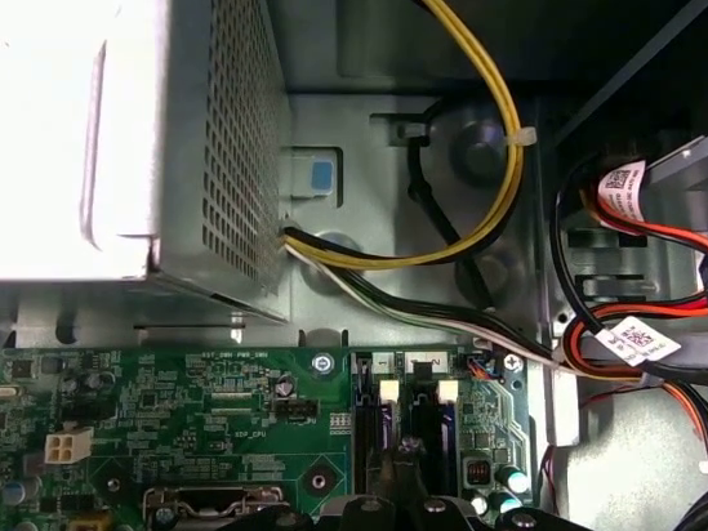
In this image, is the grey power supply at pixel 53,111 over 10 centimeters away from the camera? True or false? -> False.
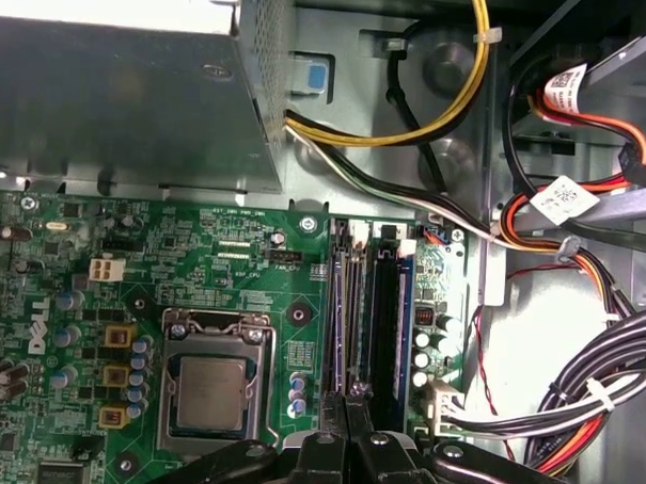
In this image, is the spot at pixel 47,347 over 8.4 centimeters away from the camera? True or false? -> True.
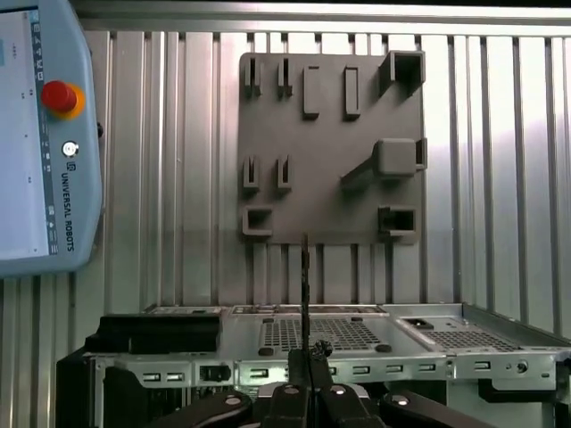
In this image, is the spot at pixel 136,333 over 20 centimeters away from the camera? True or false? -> True.
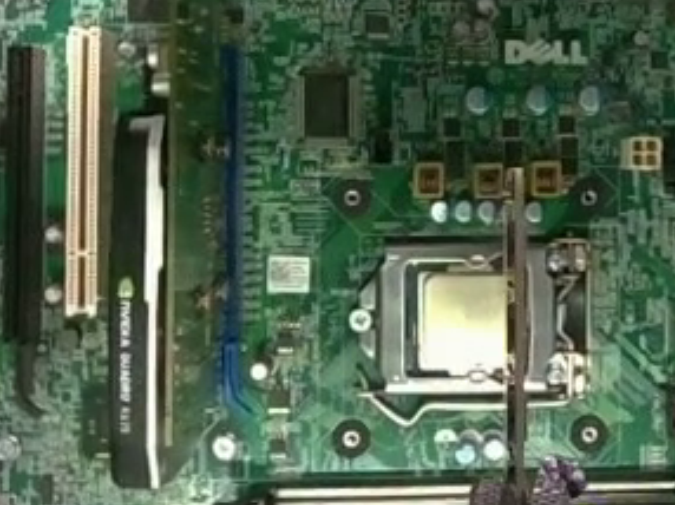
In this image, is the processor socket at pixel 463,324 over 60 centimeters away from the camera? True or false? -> False.
